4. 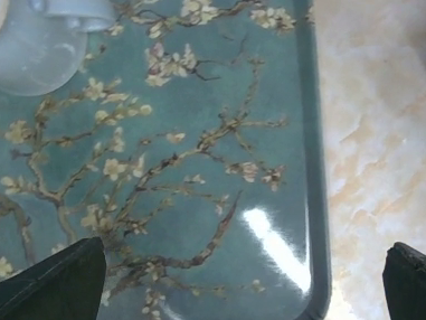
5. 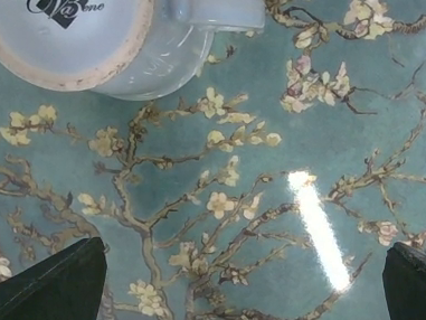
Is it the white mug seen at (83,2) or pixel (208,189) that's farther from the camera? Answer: Probably pixel (208,189).
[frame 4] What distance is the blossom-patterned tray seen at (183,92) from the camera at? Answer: 13.9 inches, roughly.
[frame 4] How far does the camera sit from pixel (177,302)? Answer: Somewhere near 14.2 inches.
